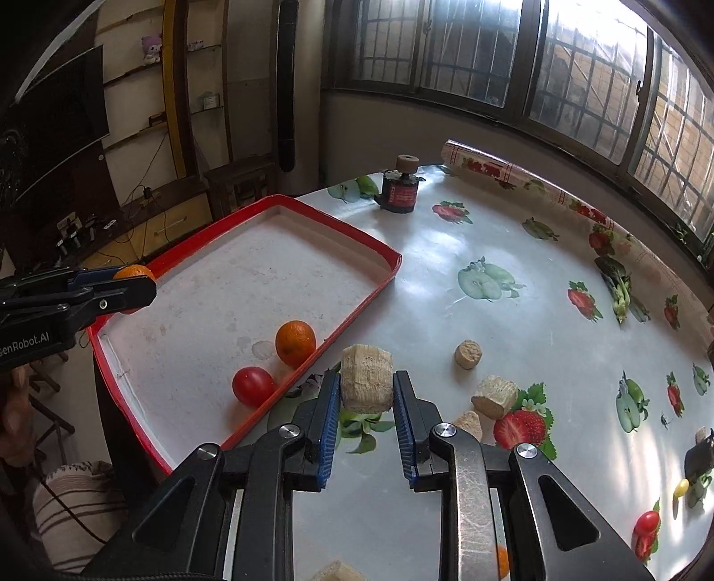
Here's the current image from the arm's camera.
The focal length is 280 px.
<question>I'd like to know the distance between point [409, 97] and point [159, 443]. Measure in centimetres.</question>
<answer>181.2</answer>
<question>Depth reading at point [430, 494]? Measure in centimetres.</question>
<answer>16.4</answer>
<question>Calculate the distance from point [249, 303] to point [251, 284]. Measure in centimetres.</question>
<answer>2.7</answer>
<question>What's the distance to point [498, 173] from the camera position? Measure in centimetres.</question>
<answer>47.4</answer>
<question>Give the depth of point [159, 443] relative to the camera. Measure in centimetres.</question>
<answer>15.4</answer>
<question>Which of point [251, 284] and point [409, 97] is at the front, depth-wise?</question>
<answer>point [251, 284]</answer>
<question>Point [490, 385]: more than 16 cm from the lens or not?</question>
<answer>yes</answer>
